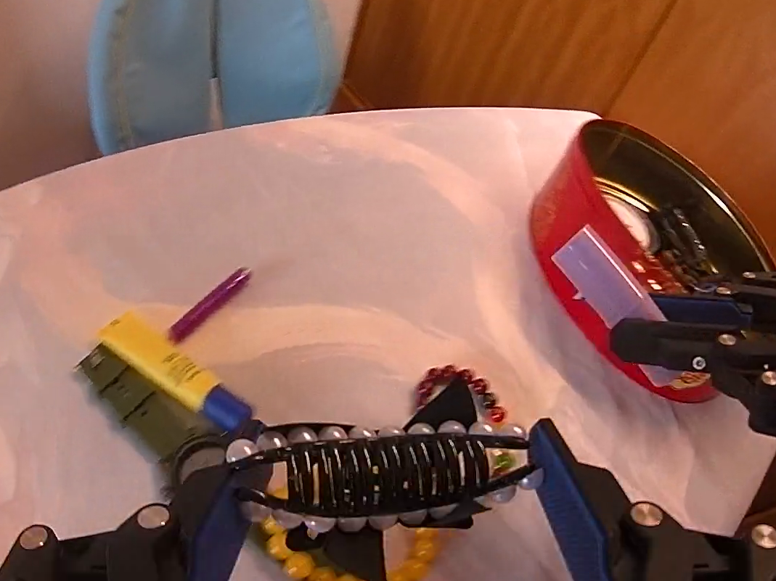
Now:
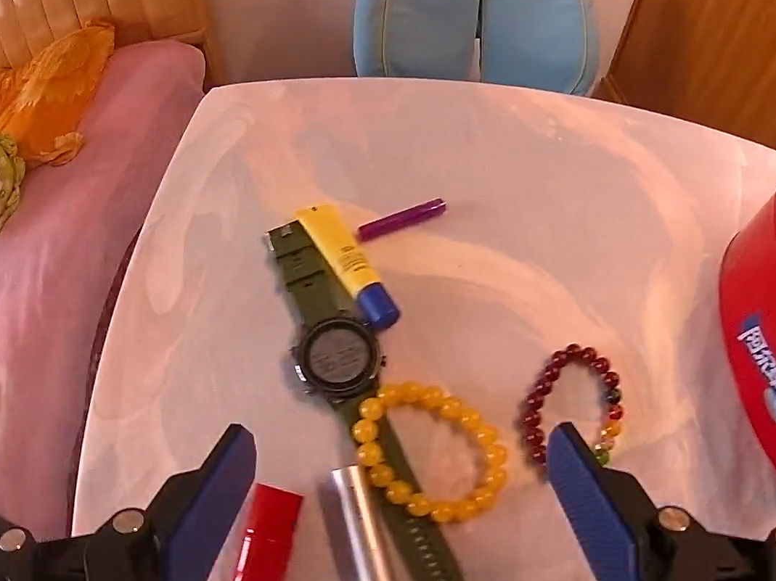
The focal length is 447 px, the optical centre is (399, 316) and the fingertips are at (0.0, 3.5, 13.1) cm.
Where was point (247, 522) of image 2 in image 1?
out of view
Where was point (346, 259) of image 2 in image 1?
[174, 369]
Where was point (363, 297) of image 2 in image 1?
[208, 406]
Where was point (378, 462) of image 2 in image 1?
[311, 569]
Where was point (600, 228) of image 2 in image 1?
[406, 242]
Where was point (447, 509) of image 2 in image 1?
[399, 578]
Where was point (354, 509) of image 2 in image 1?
out of view
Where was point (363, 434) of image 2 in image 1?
[281, 549]
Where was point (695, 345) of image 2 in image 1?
[536, 317]
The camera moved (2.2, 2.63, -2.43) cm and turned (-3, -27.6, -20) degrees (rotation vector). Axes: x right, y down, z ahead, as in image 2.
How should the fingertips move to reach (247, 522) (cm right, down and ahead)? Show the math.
Same point in image 1: out of view, so can't triangulate
Depth by eye ≈ 18.4 cm
Right of the camera ≈ -7.1 cm
Down from the camera ≈ 9.6 cm
From the fingertips = (right, down, depth) - fingertips = (-7.1, 9.6, 18.4) - (0.0, 3.5, 13.1) = (-7.1, 6.1, 5.3) cm
Between the fingers? no
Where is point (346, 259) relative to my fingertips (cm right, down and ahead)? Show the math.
Same point in image 1: (174, 369)
Lens distortion: too large to triangulate
Depth by eye ≈ 25.4 cm
Right of the camera = (x - centre x) * depth / focal length = (346 - 399) * 25.4 / 447 = -3.0 cm
Down from the camera = (y - centre y) * depth / focal length = (259 - 316) * 25.4 / 447 = -3.2 cm
From the fingertips = (right, down, depth) - fingertips = (-3.0, -3.2, 25.4) - (0.0, 3.5, 13.1) = (-3.0, -6.7, 12.3) cm
Between the fingers? no
